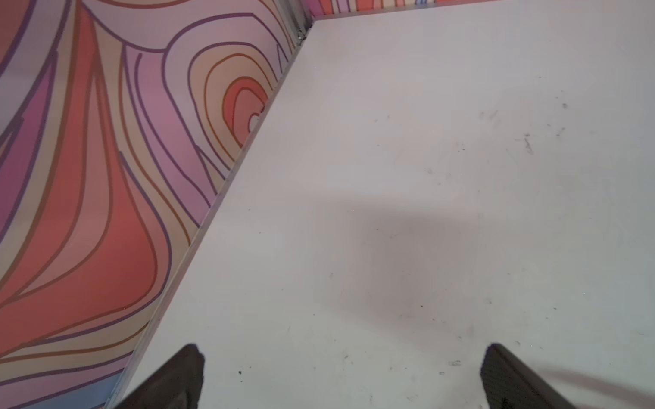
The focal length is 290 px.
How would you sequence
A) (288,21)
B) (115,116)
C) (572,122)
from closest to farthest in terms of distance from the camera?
(572,122), (115,116), (288,21)

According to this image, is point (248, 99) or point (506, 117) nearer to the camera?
point (506, 117)

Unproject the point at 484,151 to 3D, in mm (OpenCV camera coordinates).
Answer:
(147, -46, 261)

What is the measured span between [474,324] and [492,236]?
0.220 feet

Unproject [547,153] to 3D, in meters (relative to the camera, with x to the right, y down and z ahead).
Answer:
(0.191, -0.041, 0.240)

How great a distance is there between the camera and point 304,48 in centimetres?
44.0

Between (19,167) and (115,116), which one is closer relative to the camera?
(19,167)

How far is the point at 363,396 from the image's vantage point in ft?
0.691

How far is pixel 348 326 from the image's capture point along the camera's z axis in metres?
0.236

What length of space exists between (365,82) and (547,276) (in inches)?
10.74

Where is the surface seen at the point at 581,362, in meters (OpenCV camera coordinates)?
(0.160, 0.093, 0.175)

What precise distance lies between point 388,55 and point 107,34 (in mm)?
304

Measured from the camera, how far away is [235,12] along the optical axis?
1.340 feet

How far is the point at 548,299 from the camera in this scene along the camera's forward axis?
0.640 feet

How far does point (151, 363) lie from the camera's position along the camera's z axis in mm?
80

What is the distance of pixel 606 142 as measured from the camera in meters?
0.227

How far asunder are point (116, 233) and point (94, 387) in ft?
0.507

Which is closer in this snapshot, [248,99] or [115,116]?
[115,116]

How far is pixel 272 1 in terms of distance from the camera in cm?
46.9

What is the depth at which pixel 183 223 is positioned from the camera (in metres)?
0.392

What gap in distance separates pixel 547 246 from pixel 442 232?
7.5cm

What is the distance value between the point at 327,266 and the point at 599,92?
0.943 feet

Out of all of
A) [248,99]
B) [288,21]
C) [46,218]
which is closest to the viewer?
[46,218]
